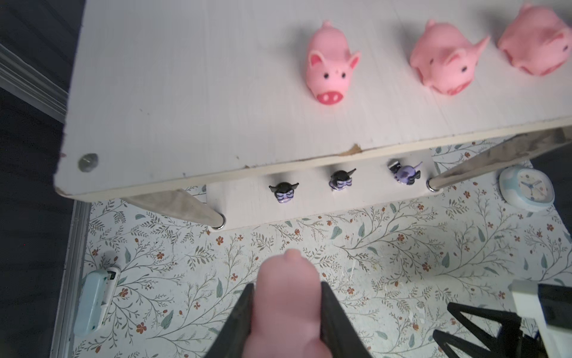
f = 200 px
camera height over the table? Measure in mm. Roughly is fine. about 470 millimeters
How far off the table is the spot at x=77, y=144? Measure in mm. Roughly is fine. about 346 millimeters
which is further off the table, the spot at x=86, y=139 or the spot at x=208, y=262 the spot at x=86, y=139
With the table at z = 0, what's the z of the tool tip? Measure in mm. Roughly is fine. about 365 millimeters
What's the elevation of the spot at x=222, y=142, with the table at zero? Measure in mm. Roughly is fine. about 346 millimeters
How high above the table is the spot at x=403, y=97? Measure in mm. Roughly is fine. about 346 millimeters
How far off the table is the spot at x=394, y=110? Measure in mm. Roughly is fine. about 347 millimeters
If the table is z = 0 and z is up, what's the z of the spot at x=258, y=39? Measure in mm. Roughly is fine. about 346 millimeters
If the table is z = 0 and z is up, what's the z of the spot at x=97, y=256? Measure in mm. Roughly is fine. about 0 millimeters
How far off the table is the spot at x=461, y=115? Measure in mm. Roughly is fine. about 347 millimeters
